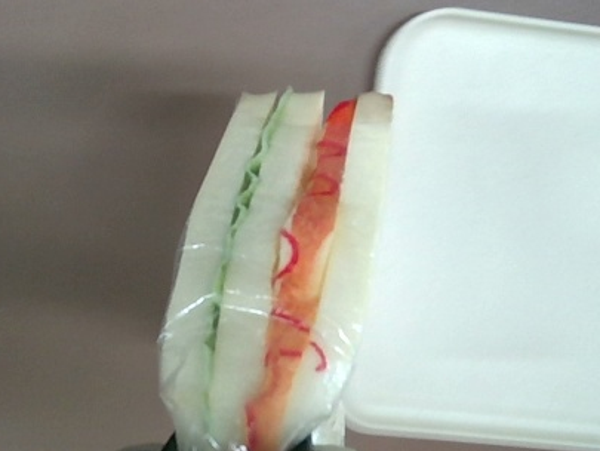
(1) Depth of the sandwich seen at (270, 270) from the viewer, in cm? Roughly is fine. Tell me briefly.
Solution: It's 13 centimetres away.
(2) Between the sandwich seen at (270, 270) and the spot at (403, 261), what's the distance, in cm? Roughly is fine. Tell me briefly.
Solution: roughly 22 centimetres
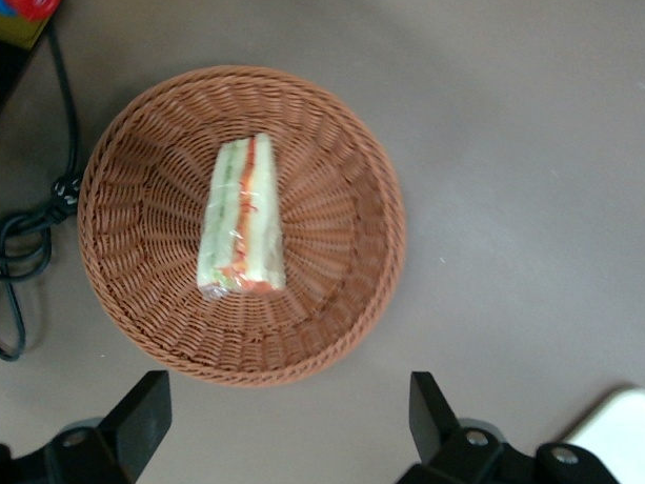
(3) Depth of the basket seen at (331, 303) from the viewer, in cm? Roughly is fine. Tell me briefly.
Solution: It's 41 centimetres away.
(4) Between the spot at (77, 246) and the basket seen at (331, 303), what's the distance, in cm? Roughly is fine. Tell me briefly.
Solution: roughly 27 centimetres
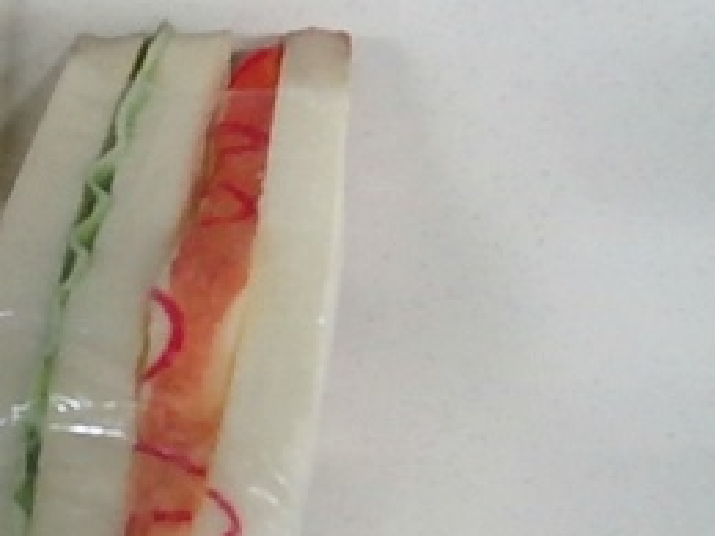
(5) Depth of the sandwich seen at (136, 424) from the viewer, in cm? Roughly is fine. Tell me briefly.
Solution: It's 13 centimetres away.
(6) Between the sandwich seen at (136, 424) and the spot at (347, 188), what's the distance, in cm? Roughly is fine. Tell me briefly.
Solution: roughly 8 centimetres
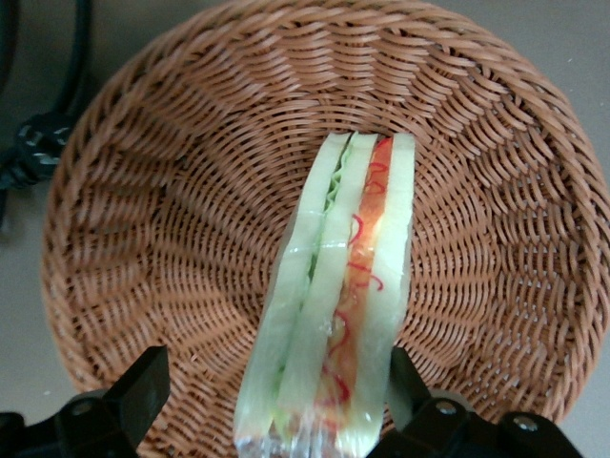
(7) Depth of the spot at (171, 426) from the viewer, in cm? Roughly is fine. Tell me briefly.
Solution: It's 23 centimetres away.
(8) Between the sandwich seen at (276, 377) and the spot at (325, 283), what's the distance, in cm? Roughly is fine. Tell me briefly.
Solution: roughly 4 centimetres
